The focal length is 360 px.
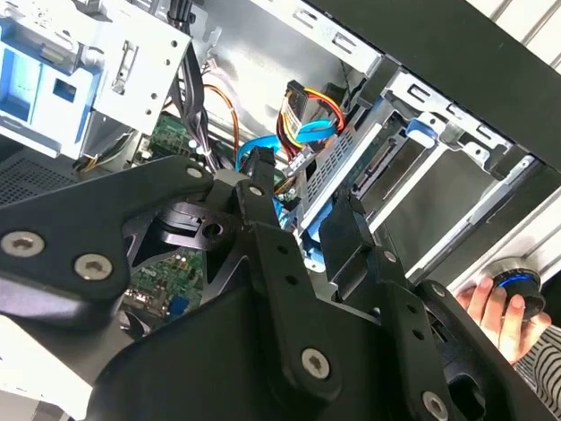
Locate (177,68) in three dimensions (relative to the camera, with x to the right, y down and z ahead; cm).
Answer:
(-5.4, -7.4, 18.5)

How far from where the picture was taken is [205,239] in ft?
0.37

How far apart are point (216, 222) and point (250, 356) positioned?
0.05 metres

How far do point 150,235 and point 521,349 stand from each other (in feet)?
1.71

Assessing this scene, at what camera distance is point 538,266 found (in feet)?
1.50

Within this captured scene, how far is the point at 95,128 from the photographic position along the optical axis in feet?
0.71

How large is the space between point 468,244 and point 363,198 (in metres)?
0.07

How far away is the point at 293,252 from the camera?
0.295 ft

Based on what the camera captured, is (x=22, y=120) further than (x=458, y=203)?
No

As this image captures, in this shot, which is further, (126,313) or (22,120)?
(126,313)

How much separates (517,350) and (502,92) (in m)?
0.40

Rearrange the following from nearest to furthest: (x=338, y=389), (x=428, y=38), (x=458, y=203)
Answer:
(x=338, y=389)
(x=428, y=38)
(x=458, y=203)

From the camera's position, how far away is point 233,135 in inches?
14.36

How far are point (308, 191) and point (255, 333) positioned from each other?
0.690ft

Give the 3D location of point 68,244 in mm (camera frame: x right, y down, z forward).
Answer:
(-39, 6, 65)

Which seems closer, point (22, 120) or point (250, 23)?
point (22, 120)

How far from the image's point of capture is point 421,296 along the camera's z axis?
11.8 cm

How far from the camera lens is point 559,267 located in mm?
459

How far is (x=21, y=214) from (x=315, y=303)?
6.0cm

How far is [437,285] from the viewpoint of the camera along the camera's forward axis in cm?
12.1

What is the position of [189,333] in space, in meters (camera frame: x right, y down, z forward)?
(-0.016, 0.022, 0.064)

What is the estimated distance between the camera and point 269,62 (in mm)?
333

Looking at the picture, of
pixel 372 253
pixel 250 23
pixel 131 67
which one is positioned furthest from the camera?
pixel 250 23
